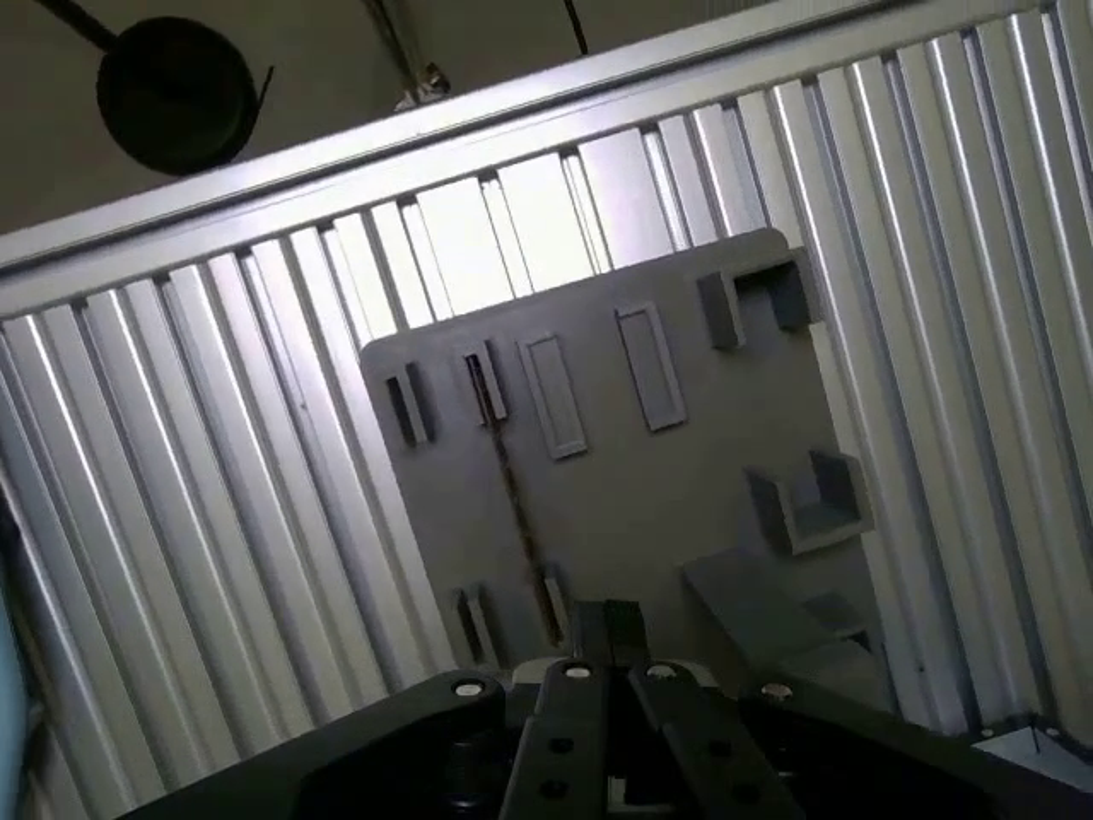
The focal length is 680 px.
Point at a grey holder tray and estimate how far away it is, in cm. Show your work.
Location: (654, 388)
Opposite edges: (417, 539), (835, 434)
Size in the image = √((835 − 417)² + (539 − 434)²) = 431 px
Physical size ≈ 20.5 cm
Distance from the camera = focal length × physical size / size in the image = 680 × 20.5 / 431 = 32.3 cm
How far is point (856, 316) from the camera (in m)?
0.325
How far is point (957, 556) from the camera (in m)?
0.338
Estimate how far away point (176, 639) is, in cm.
32.4
